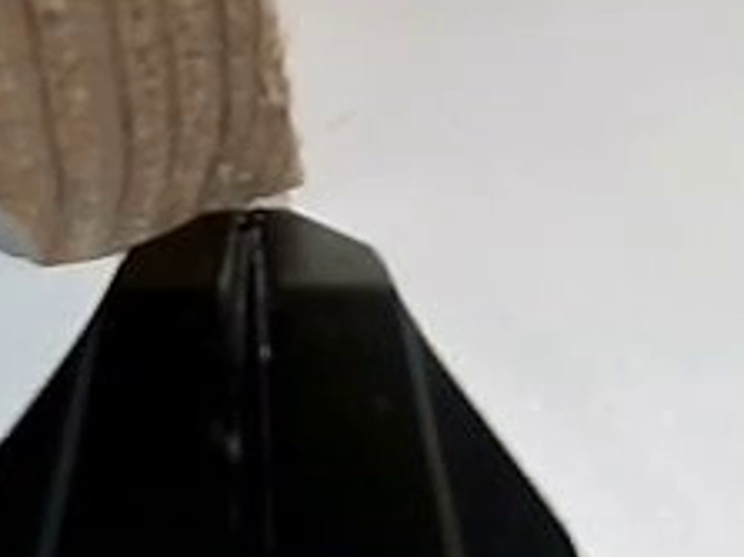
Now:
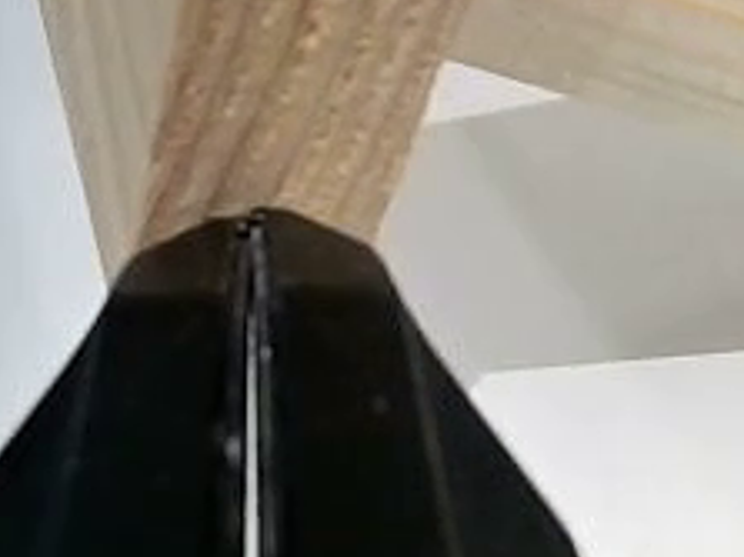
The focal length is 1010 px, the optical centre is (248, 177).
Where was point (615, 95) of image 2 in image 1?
moved
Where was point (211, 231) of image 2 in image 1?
on the gripper
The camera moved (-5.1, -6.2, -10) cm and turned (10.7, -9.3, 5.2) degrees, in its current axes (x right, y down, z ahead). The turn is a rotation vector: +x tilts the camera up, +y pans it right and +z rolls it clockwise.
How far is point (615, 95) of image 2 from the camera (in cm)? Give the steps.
In image 1: it moved, so can't triangulate
Depth by eye ≈ 15.0 cm
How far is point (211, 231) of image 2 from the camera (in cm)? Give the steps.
In image 1: it moves with the camera, so can't triangulate
Depth by eye ≈ 9.4 cm
